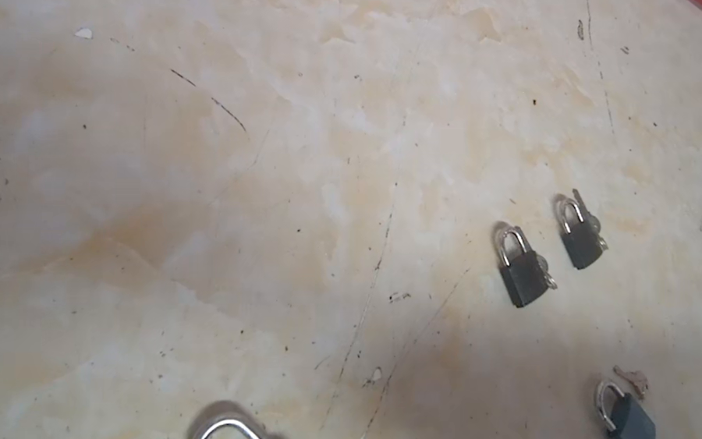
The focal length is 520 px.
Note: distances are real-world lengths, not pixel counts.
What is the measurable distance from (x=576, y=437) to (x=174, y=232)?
0.300 meters

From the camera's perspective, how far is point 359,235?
314 millimetres

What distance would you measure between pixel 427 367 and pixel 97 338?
18.0 centimetres

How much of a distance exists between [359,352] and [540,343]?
5.95 inches

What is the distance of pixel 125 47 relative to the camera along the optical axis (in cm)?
26.6

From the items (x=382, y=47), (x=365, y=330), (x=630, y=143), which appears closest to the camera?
(x=365, y=330)

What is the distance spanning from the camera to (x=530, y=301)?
14.23 inches

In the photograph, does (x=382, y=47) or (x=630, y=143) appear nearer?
(x=382, y=47)

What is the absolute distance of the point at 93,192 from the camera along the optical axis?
0.245 meters

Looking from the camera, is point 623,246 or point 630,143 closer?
point 623,246

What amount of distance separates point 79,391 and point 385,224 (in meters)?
0.178

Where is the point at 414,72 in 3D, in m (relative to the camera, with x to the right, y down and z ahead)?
(0.046, -0.098, 0.368)

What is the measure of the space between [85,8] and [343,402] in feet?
0.747

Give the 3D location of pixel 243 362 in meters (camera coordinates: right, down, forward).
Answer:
(-0.051, 0.064, 0.264)

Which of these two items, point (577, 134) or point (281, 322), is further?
point (577, 134)

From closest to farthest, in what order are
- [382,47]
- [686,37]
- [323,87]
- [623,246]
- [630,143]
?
[323,87], [382,47], [623,246], [630,143], [686,37]

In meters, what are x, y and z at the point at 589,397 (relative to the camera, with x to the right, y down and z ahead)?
(0.177, 0.122, 0.387)

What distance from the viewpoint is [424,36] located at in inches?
15.02

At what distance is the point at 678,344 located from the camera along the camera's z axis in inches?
18.31

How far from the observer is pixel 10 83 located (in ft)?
0.777

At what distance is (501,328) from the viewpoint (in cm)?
35.6

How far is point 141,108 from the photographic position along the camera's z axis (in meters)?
0.264

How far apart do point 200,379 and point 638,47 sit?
0.550m
